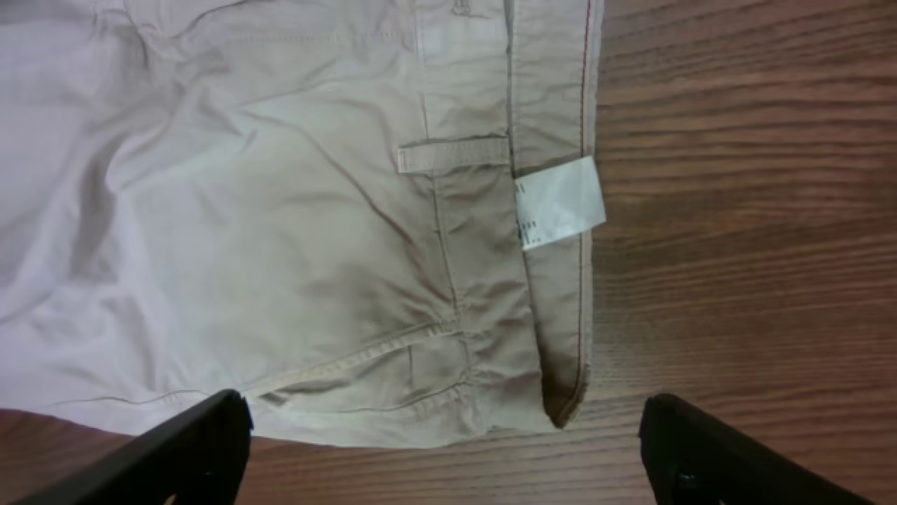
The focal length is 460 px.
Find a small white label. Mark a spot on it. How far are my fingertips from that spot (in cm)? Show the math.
Where the fingertips would meet: pixel (443, 417), depth ~ 9.5 cm
Small white label: pixel (562, 204), depth ~ 23.2 cm
Ahead = object depth - fingertip depth = 23.2 - 9.5 = 13.7 cm
Right of the fingertips ~ 6.1 cm
Down from the fingertips ~ -5.9 cm
Distance = sqrt(ahead**2 + right**2 + down**2) = sqrt(13.7**2 + 6.1**2 + (-5.9)**2) = 16.1 cm
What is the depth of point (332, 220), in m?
0.256
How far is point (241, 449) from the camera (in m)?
0.092
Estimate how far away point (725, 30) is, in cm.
19.8
